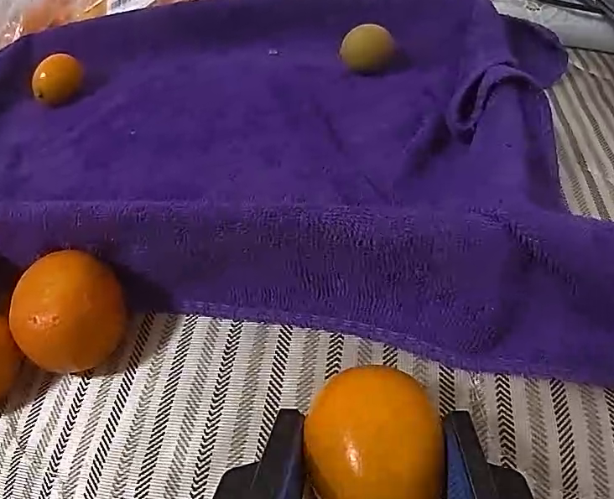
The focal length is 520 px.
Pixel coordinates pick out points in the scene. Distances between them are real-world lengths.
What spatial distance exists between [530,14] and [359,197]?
0.192 meters

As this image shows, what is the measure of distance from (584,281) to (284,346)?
3.36 inches

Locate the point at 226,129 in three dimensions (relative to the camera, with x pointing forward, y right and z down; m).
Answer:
(0.231, -0.038, -0.055)

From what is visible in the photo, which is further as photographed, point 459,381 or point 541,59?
point 541,59

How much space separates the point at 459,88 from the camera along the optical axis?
0.616ft

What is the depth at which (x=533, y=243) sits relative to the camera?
11.8 cm

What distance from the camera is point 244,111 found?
0.791ft

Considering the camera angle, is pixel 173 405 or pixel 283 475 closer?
pixel 283 475

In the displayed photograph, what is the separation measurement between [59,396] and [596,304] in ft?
0.525

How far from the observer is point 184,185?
0.205 m

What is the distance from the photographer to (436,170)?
183 millimetres

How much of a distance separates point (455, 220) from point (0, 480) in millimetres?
152

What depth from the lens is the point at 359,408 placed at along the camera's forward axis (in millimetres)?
100

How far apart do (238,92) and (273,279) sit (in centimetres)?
14.7

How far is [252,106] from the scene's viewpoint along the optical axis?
244mm

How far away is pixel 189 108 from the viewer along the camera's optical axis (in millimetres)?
253

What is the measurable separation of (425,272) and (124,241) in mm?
88

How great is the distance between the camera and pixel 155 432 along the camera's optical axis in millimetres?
133

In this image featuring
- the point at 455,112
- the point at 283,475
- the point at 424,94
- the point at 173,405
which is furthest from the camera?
the point at 424,94

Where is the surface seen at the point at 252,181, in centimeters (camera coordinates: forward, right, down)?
(19.8, -2.1, -2.6)

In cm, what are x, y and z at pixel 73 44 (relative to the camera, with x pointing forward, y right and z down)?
(31.8, -16.7, -14.6)

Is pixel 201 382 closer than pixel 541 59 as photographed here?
Yes

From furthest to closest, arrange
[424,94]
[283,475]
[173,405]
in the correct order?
[424,94] > [173,405] > [283,475]
